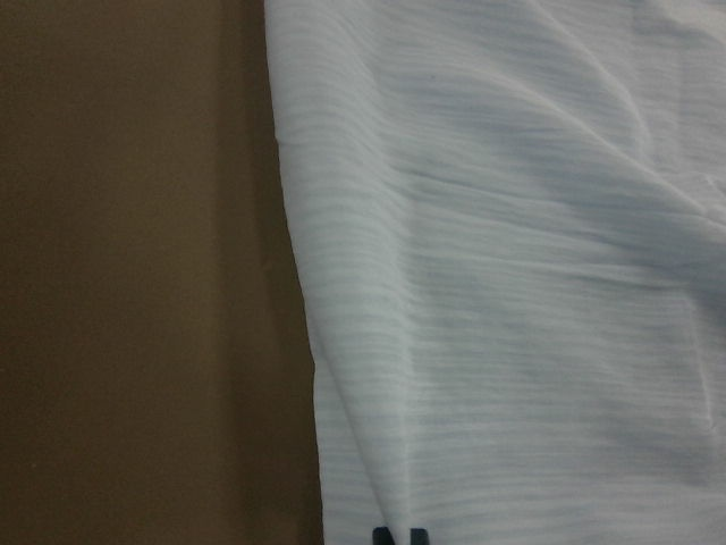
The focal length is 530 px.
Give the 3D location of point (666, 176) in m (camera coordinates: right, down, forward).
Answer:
(0.139, -0.046, 0.242)

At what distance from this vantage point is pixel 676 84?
0.839 ft

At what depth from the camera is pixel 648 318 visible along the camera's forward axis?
0.224 m

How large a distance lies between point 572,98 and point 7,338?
24.3 cm

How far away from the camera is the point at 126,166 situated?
0.189m

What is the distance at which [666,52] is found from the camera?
0.259 meters

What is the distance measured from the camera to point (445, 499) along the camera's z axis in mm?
186

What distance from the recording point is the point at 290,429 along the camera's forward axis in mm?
181

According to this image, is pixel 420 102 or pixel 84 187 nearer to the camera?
pixel 84 187

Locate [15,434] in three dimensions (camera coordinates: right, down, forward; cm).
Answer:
(-10.7, 4.9, 16.2)

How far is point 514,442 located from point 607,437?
0.040 meters

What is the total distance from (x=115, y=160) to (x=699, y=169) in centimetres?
25.2

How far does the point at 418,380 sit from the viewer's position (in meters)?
0.193

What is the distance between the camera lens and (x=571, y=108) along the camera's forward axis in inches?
9.42

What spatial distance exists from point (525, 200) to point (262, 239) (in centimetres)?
11.1

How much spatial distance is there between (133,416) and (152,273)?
0.157 feet

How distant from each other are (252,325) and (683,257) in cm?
18.9

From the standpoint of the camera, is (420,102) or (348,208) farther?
(420,102)

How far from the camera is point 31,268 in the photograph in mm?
174

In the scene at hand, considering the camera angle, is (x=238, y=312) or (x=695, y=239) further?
(x=695, y=239)

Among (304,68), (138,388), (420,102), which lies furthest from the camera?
(420,102)

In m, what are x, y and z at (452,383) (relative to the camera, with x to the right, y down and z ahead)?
(0.033, 0.040, 0.196)

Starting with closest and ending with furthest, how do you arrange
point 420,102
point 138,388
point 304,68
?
point 138,388 → point 304,68 → point 420,102
